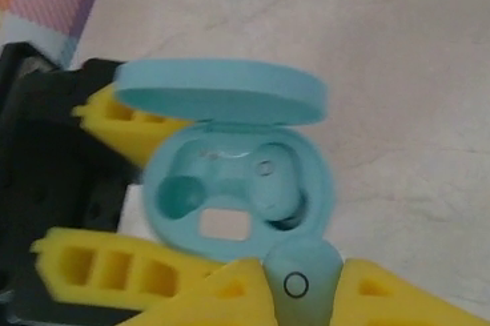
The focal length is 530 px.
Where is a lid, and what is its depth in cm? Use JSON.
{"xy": [235, 91], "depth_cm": 12.5}
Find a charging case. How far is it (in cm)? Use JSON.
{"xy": [237, 164], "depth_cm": 15.5}
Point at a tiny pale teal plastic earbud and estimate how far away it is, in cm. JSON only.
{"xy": [302, 266], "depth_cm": 8.6}
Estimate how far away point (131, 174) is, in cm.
20.6
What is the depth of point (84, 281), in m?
0.149
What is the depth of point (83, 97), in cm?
17.0
